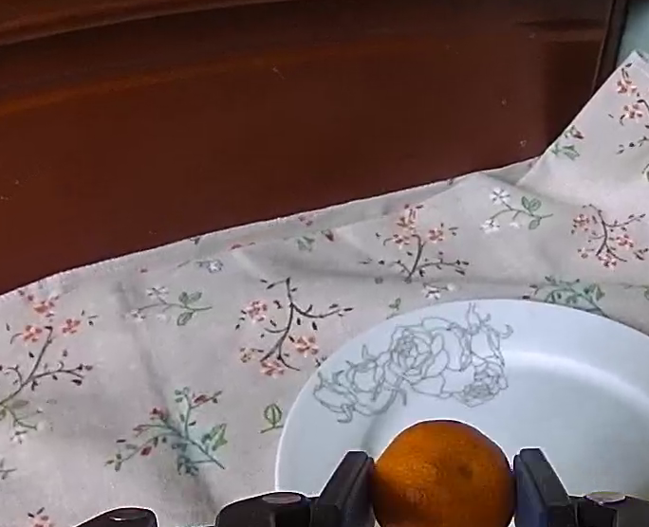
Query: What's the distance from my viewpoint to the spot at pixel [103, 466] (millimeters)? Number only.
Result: 269
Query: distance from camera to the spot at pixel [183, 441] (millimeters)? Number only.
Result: 285
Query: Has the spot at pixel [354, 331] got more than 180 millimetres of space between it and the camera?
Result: yep
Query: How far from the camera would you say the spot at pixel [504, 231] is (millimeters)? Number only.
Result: 398
